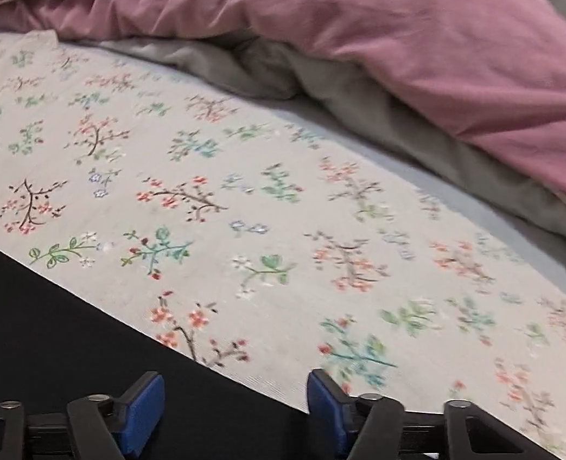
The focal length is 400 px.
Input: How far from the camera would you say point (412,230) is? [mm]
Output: 299
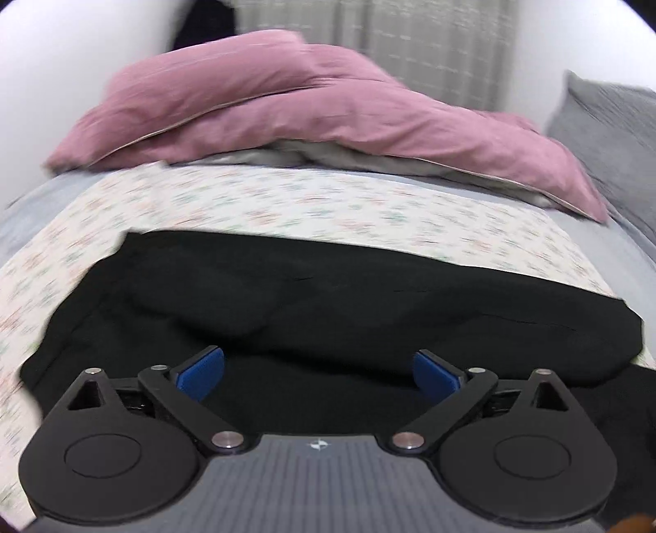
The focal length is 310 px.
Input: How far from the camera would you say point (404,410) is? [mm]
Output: 235
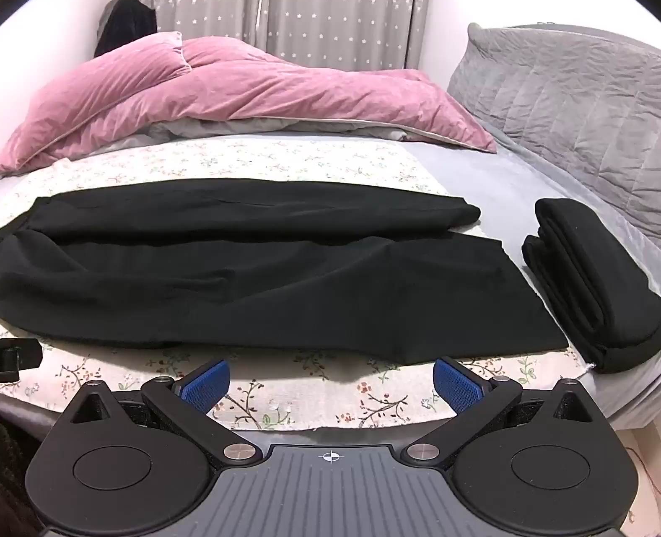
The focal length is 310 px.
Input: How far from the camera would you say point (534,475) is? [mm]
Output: 41
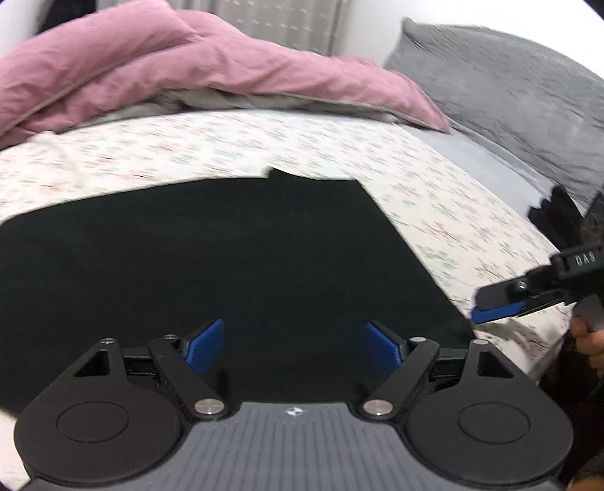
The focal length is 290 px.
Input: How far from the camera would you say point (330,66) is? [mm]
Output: 784
